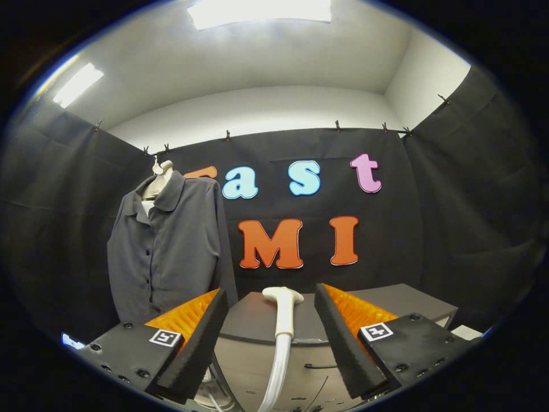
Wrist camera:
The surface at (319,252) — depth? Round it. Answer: Roughly 1.1m.
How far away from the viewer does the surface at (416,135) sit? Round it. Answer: Estimated at 1.1m.
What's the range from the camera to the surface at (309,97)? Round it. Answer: 1.9m, roughly.
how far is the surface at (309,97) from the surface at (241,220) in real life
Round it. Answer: Roughly 1.9m.
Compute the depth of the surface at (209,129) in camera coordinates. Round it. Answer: It's roughly 1.9m from the lens.
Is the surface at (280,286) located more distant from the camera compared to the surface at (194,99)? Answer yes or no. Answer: No
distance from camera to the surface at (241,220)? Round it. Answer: Estimated at 1.2m.
